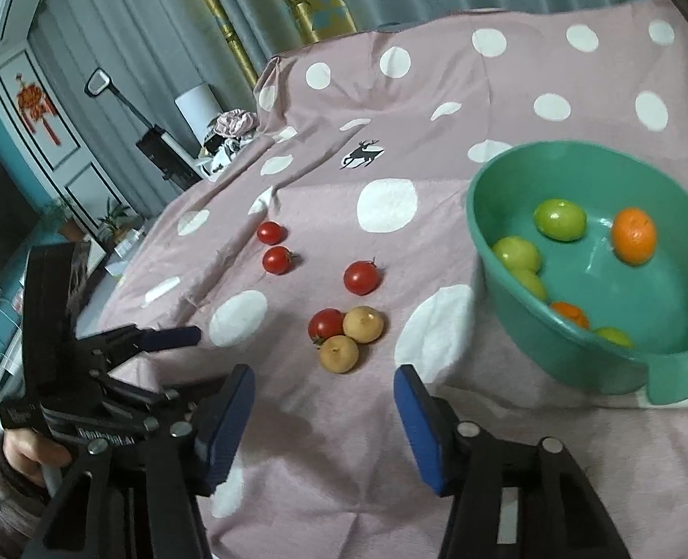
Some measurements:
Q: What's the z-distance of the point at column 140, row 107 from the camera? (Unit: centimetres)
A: ~121.7 centimetres
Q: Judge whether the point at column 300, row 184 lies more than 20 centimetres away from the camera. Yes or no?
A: Yes
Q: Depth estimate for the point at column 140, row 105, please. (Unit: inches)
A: ~47.6 inches
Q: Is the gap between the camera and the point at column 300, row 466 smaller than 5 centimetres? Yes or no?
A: No
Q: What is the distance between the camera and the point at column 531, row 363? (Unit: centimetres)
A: ~15.7 centimetres
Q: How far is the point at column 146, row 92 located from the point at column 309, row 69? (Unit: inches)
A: ~50.3 inches
